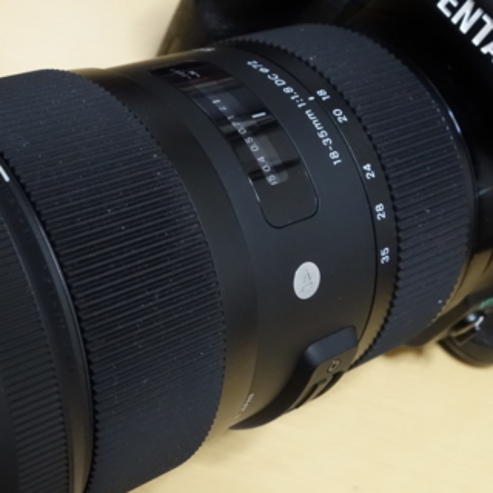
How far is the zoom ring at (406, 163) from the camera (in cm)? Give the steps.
Edge pixels: (291, 25), (413, 338)
Actual span ≈ 7.5 cm
Span in the image = √((413 − 291)² + (338 − 25)²) = 336 px
Focal length ≈ 960 px
Depth = focal length × actual span / span in the image = 960 × 7.5 / 336 = 21.4 cm
